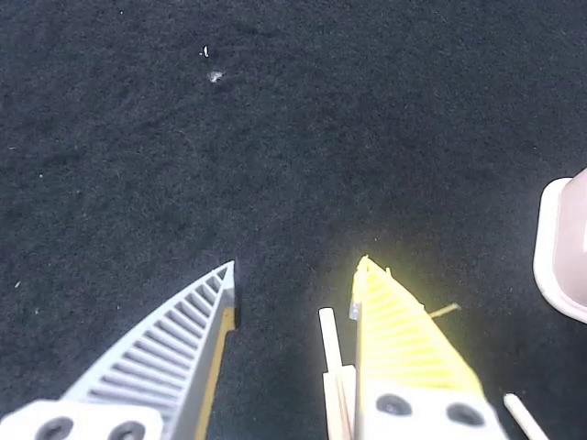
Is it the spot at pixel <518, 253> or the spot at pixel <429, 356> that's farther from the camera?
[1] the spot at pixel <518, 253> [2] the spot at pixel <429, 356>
1

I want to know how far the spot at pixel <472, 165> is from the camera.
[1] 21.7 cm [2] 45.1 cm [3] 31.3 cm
1

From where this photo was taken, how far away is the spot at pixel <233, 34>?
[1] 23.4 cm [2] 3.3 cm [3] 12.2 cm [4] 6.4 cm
1

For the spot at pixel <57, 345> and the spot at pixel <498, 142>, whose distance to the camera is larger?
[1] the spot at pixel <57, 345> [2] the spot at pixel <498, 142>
2

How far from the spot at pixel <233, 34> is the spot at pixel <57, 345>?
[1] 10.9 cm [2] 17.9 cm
2

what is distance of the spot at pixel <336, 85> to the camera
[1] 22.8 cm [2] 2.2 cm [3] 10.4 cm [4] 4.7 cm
1

